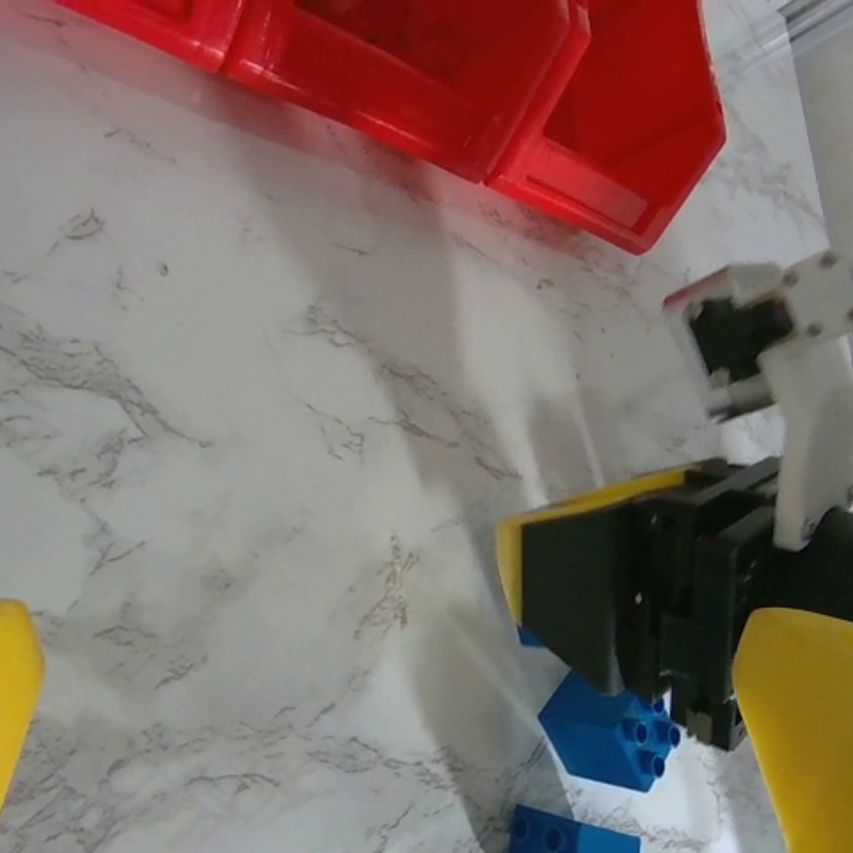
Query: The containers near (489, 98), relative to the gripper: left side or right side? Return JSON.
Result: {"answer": "right"}
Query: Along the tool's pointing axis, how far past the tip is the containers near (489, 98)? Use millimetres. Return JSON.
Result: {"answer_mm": 246}
